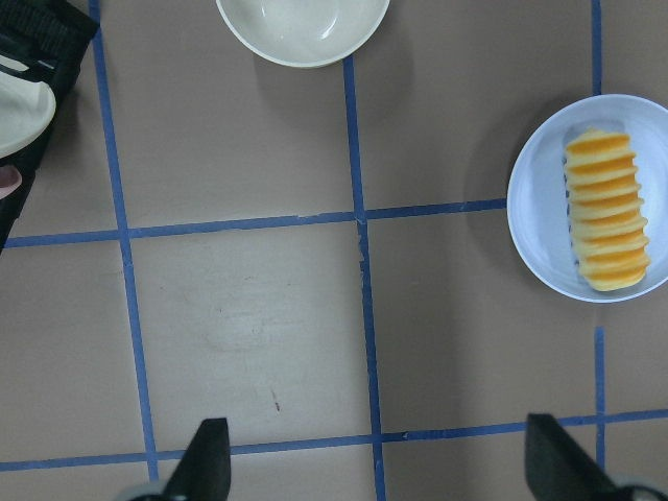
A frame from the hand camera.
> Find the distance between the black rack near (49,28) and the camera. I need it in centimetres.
43.9 centimetres
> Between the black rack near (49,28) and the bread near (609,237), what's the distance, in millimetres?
550 millimetres
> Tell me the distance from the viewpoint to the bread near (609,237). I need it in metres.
0.451 metres
